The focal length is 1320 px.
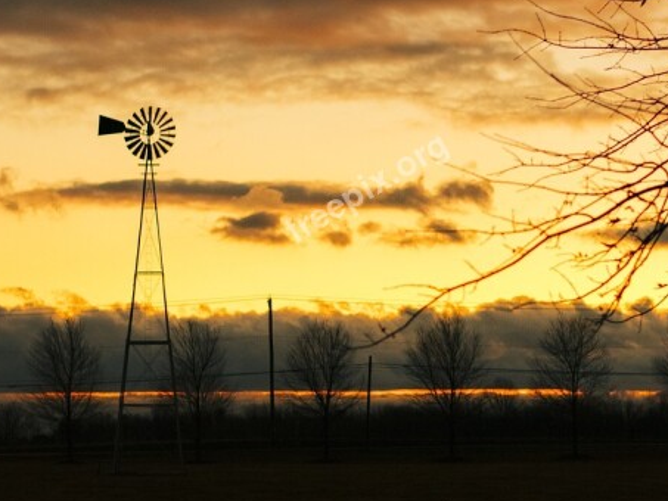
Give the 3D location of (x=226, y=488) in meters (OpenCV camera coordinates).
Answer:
(-3.61, 8.00, 44.59)

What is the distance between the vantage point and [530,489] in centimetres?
4174

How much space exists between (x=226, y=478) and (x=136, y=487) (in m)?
5.97

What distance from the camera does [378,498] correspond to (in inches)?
1489

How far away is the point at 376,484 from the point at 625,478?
1005 cm

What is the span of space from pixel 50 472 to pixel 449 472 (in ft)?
63.2

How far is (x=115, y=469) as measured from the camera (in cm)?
5731

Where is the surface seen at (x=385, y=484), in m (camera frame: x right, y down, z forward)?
(1.81, 8.18, 46.11)

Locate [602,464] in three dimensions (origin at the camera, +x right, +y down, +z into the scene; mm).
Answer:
(13126, 10506, 63947)

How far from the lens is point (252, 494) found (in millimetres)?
41213

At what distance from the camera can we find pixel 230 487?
45.5 m

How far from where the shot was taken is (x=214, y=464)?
226 feet

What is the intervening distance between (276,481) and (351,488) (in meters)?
6.85

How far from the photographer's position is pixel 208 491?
142 feet

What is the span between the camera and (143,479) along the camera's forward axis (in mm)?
52193

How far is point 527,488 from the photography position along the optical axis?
42.6 meters
